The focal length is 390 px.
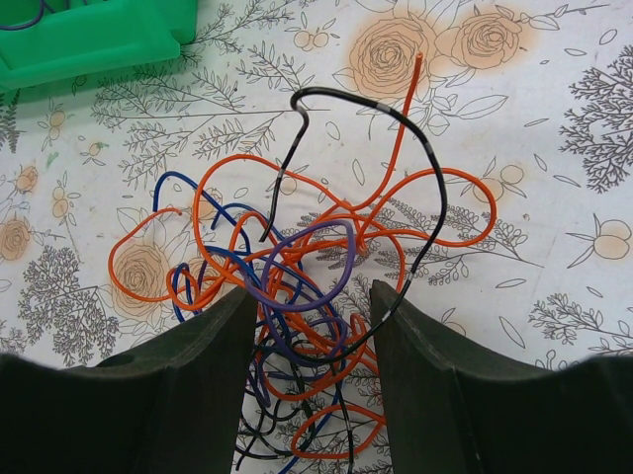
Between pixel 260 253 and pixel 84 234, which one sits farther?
pixel 84 234

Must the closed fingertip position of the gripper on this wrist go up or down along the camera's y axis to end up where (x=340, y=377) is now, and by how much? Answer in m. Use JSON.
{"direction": "down", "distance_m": 0.030}

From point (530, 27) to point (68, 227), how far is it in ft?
0.861

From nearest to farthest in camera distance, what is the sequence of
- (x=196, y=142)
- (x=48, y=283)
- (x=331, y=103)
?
1. (x=331, y=103)
2. (x=196, y=142)
3. (x=48, y=283)

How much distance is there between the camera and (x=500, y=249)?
15.4 centimetres

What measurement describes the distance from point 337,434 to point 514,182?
0.128 meters

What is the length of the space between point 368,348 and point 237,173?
10.7cm

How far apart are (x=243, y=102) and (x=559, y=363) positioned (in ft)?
0.606

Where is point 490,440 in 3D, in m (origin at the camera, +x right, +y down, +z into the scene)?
(0.025, 0.028, 0.055)

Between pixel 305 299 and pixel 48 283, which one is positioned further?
pixel 48 283

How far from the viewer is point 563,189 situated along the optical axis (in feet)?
0.490

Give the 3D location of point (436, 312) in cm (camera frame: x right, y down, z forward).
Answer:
(4.9, 2.9, 15.8)

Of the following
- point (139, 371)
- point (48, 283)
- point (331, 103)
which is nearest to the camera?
point (139, 371)

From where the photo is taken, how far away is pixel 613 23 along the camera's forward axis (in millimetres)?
152

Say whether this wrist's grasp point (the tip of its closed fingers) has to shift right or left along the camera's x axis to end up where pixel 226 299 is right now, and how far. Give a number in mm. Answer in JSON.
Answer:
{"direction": "left", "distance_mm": 27}

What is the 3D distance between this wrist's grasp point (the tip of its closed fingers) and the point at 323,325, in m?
0.027

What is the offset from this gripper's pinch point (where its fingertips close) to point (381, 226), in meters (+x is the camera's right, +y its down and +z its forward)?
(0.029, -0.025, 0.018)

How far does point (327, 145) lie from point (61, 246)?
172 mm

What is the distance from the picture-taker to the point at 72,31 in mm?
193

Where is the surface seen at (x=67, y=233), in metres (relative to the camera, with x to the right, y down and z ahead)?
(-0.150, -0.005, 0.231)

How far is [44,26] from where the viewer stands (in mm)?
195

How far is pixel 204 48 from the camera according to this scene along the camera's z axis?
21.7 cm

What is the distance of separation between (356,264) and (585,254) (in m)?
0.088

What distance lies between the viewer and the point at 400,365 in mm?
99

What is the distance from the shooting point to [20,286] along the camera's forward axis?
238 mm

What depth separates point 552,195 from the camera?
0.150m
